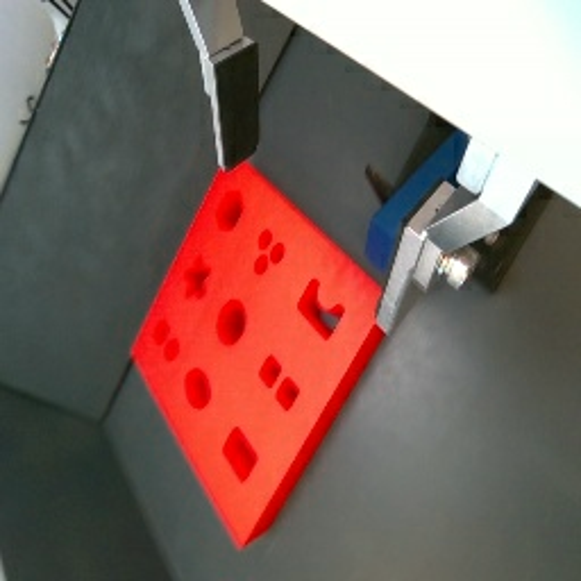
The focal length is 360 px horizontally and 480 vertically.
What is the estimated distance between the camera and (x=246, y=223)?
38.8cm

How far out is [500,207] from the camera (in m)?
0.087

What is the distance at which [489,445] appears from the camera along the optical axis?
29.8cm

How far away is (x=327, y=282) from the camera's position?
333mm

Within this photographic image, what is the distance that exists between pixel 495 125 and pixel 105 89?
1.534 ft

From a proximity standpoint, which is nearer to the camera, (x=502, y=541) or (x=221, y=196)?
(x=502, y=541)

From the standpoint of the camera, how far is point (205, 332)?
1.301ft

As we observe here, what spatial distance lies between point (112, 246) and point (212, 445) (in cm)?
24.7

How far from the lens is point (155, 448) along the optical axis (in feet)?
1.559

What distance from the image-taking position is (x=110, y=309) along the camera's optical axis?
491 mm

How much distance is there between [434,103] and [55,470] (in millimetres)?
537

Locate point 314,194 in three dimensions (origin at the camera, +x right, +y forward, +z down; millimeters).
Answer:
(35, 410, -86)

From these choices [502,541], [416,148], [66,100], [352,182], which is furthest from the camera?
[66,100]

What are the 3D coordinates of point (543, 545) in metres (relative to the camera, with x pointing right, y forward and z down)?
(0.201, 0.273, 0.147)

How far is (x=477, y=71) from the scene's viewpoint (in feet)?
0.217

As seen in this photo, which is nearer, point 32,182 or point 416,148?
point 416,148

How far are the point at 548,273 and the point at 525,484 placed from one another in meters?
0.131

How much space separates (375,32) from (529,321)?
0.295 meters

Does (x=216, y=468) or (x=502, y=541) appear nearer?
(x=502, y=541)

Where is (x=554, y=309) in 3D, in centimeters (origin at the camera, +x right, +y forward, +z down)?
(22.3, 28.9, 1.0)

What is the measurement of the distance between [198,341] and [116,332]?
0.174 metres

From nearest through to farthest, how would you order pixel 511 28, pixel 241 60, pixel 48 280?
pixel 511 28
pixel 241 60
pixel 48 280

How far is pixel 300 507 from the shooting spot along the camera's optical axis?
370 millimetres
